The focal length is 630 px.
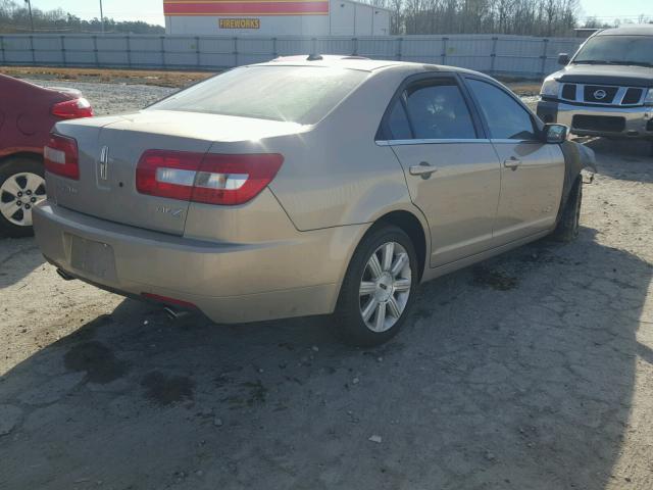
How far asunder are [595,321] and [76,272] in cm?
334

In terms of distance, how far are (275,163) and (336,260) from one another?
24.6 inches

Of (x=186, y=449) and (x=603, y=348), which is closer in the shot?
(x=186, y=449)

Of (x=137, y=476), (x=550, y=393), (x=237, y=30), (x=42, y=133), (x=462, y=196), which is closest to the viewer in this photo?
(x=137, y=476)

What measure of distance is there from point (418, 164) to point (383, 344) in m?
1.11

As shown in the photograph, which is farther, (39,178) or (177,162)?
(39,178)

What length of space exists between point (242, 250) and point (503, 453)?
1.51 meters

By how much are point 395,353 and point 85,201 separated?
6.44ft

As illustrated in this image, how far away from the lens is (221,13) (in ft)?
163

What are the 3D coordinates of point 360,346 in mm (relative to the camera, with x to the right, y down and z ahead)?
(204, 607, 3746)

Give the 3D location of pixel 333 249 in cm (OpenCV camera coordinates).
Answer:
(3, 2, 326)

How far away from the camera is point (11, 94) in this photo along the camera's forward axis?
5473 mm

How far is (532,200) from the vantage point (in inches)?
198

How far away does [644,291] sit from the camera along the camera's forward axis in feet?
15.9

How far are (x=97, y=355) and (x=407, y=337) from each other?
1.87 m

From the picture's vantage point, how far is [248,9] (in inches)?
1914

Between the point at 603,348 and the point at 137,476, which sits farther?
the point at 603,348

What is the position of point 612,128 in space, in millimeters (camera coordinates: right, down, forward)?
(4660, -1902, 10203)

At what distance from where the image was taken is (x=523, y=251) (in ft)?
19.1

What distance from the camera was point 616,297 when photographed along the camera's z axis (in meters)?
4.72

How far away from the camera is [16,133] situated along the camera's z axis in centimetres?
549

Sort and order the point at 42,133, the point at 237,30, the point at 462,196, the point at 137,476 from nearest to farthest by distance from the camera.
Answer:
the point at 137,476 < the point at 462,196 < the point at 42,133 < the point at 237,30

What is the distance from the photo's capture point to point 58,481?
8.39 ft
